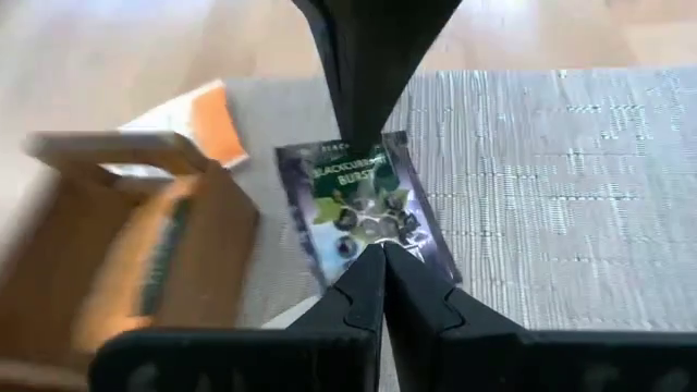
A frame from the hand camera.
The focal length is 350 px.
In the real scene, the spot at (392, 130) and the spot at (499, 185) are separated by 6.6 cm, point to point.
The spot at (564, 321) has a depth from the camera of 14.4 cm.
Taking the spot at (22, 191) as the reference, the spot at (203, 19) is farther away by 6.8 cm.
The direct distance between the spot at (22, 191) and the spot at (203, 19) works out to 17.9 cm.
